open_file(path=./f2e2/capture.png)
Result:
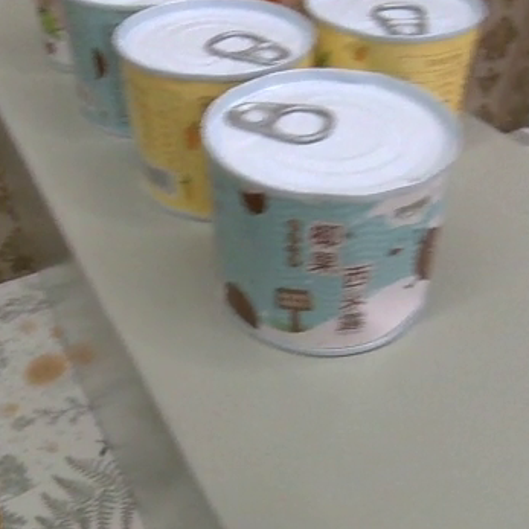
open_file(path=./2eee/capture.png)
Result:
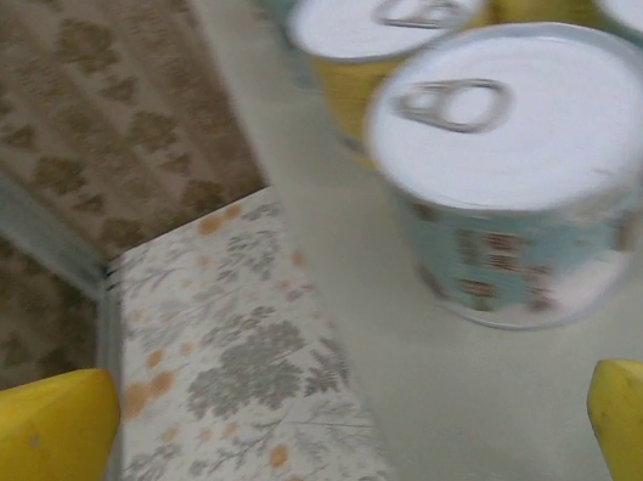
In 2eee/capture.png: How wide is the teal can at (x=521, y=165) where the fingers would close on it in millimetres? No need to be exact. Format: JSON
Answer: {"value_mm": 77}
